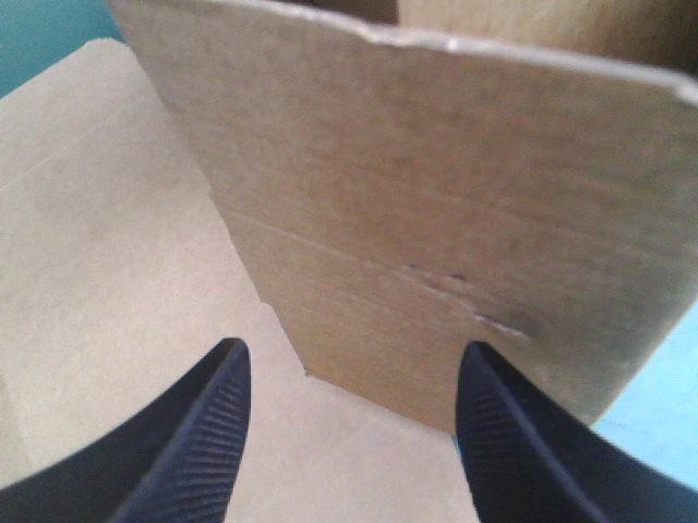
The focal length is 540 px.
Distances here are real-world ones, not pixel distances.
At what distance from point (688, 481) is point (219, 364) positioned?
188mm

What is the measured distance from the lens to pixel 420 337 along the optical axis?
5.79 inches

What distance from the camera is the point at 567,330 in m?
0.11

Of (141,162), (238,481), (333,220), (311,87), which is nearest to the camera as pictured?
(311,87)

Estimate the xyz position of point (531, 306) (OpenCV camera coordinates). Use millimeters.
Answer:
(36, 14, 106)

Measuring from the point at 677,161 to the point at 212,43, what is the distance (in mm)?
68

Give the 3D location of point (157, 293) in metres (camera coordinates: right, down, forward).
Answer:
(-0.104, 0.032, 0.297)

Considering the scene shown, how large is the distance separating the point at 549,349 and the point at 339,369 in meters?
0.12

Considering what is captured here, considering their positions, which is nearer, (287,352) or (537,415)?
(537,415)

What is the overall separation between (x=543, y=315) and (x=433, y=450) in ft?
0.45

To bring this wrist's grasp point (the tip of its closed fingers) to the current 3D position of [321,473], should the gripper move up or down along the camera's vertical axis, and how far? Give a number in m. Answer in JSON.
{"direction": "down", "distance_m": 0.069}

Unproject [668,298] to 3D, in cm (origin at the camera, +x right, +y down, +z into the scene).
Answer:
(5.0, 1.0, 8.5)

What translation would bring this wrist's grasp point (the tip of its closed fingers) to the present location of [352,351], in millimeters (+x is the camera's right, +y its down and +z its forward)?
(0, 8, 65)

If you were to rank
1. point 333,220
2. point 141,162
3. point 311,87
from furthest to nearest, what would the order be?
point 141,162 > point 333,220 > point 311,87

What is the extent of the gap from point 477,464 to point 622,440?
0.441 ft

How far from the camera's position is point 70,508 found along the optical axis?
0.197 feet

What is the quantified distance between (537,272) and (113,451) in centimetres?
7.2

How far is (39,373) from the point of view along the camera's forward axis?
294mm

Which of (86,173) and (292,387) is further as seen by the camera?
(86,173)

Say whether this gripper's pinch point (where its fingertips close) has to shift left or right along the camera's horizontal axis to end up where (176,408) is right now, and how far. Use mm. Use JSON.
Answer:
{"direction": "left", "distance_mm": 29}

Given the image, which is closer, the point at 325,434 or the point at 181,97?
the point at 181,97

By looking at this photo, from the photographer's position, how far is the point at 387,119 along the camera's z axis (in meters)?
0.08

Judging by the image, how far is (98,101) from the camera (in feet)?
1.27

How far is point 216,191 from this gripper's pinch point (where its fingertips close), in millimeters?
55

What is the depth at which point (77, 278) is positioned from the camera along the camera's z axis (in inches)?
12.49

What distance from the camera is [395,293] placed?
0.429 ft

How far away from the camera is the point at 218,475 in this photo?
0.324ft
